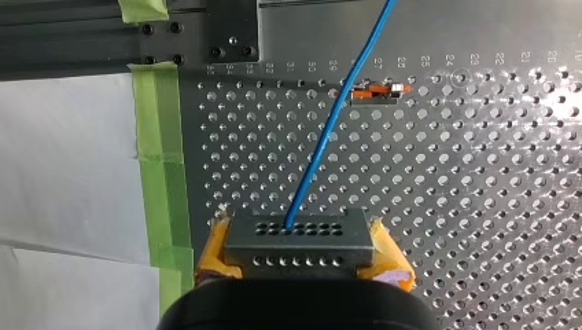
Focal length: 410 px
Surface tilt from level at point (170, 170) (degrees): 0
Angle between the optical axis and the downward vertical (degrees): 16
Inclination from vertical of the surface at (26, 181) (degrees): 87
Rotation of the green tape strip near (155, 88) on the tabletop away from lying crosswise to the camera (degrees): 88
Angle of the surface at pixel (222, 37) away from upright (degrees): 88
